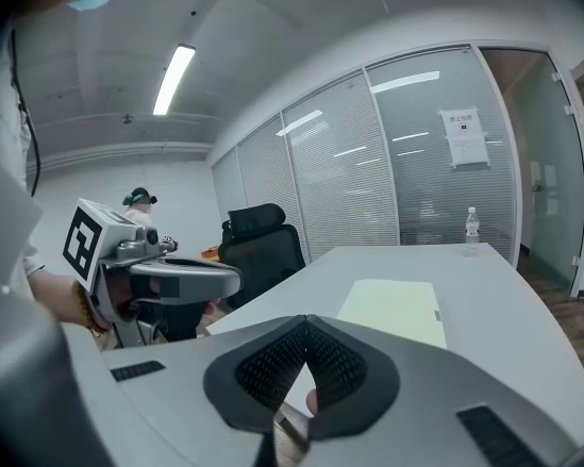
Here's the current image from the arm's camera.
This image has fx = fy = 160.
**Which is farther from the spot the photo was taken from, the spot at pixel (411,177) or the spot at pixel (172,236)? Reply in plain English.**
The spot at pixel (172,236) is further away.

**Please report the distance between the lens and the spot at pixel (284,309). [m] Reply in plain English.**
About 0.4 m.

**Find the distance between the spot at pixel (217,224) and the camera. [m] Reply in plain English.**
2.8 m or so.

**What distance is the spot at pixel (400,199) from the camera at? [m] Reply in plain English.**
It's roughly 1.0 m from the lens.

